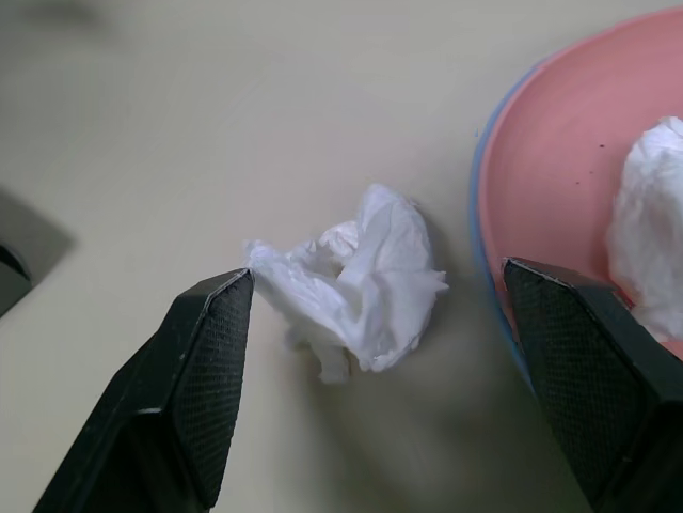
Camera distance of the surface at <577, 377>?
A) 0.049 m
B) 0.099 m
C) 0.070 m

C

I need to know: is the surface at <278, 263> nearer the camera than the surface at <594, 340> is?
A) Yes
B) No

B

How big is the depth gap between the surface at <28, 319> and the surface at <299, 413>?
A) 0.007 m
B) 0.014 m
C) 0.026 m

C

Depth reading at the surface at <666, 227>?
A) 0.053 m
B) 0.108 m
C) 0.220 m

B

How far into the scene is the surface at <467, 467>, counting from the camera?
A) 0.107 m
B) 0.198 m

A

What distance separates the surface at <278, 263> from the surface at <467, 467>?
A) 0.707 m
B) 0.071 m
C) 0.329 m
D) 0.153 m

B

